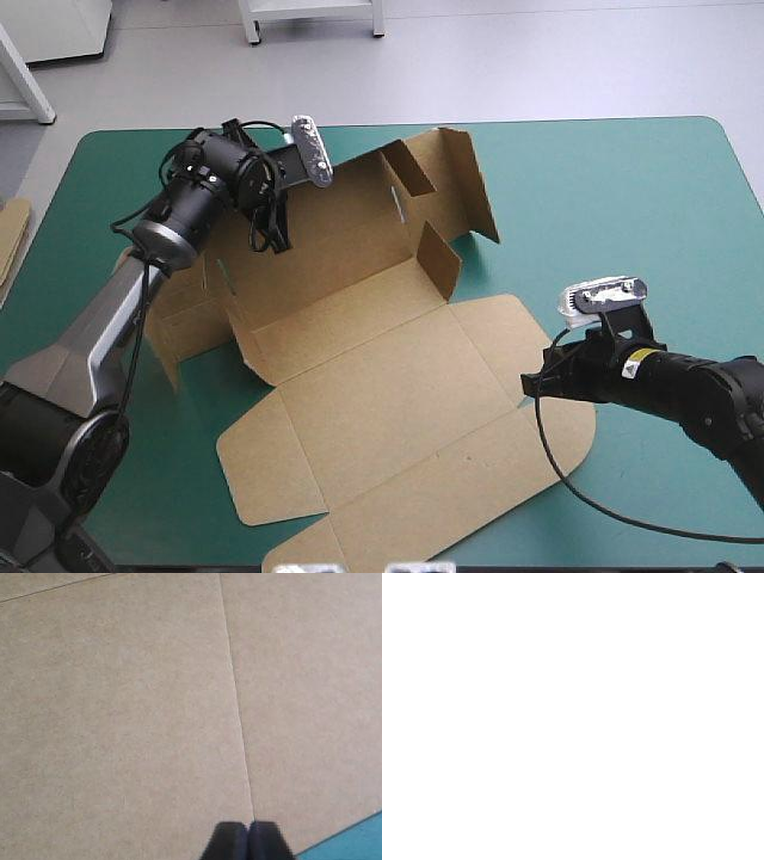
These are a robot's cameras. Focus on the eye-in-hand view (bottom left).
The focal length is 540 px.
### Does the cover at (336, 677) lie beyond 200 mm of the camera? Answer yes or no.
Yes

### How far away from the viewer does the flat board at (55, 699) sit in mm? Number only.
314

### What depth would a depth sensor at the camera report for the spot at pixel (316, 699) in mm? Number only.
269

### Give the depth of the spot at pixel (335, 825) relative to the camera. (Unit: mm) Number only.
248

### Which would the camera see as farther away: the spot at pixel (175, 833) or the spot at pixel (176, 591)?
spot at pixel (176, 591)

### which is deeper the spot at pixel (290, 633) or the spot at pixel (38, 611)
spot at pixel (38, 611)

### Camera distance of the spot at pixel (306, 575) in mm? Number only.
292

